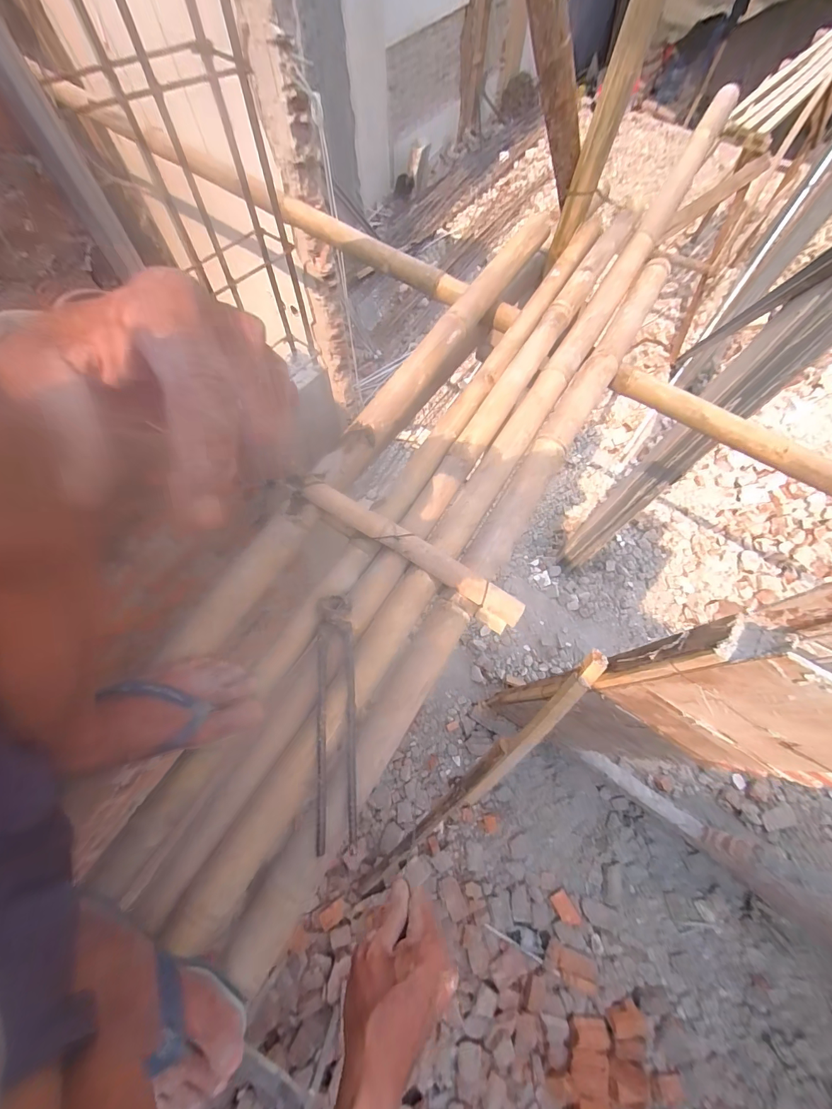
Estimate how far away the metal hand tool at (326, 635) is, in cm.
51.5
